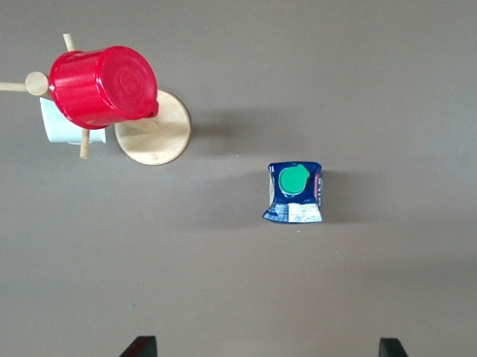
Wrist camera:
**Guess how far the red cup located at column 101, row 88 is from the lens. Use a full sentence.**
The range from the camera to the red cup located at column 101, row 88 is 33.7 cm.

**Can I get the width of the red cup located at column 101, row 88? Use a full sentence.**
The estimated width of the red cup located at column 101, row 88 is 9.7 cm.

